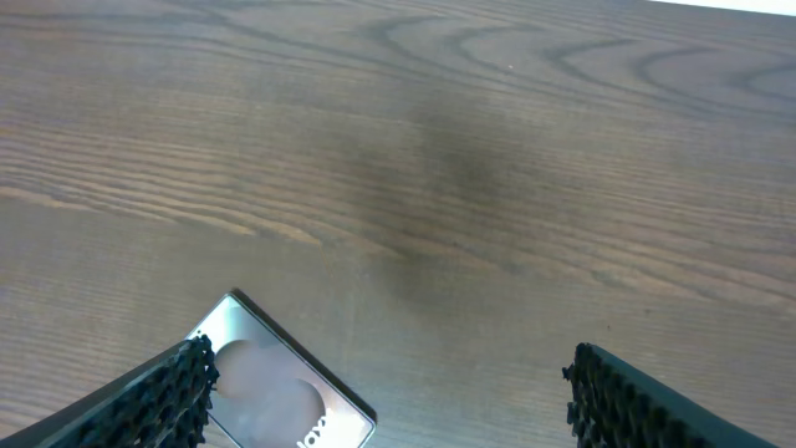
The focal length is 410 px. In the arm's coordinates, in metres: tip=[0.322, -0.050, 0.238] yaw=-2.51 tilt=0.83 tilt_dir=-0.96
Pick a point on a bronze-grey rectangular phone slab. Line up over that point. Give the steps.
Bronze-grey rectangular phone slab: pixel (286, 406)
Spot straight below the gripper: (392, 379)
Error right in the image ≈ -0.081 m
Error up in the image ≈ -0.020 m
Image right, in the arm's axes = (cos(yaw), sin(yaw)) = (cos(-2.51), sin(-2.51)) = (-0.807, -0.590)
Image up, in the arm's axes = (-sin(yaw), cos(yaw)) = (0.590, -0.807)
Move = error right · image right + error up · image up = -0.081 · (-0.807, -0.590) + (-0.020) · (0.590, -0.807) = (0.054, 0.064) m
New position = tip + move = (0.322, -0.050) + (0.054, 0.064) = (0.376, 0.014) m
Distance to move = √(0.054² + 0.064²) = 0.084 m
Lined up before the move (within 0.02 m)? 0.084 ≥ 0.02, so no
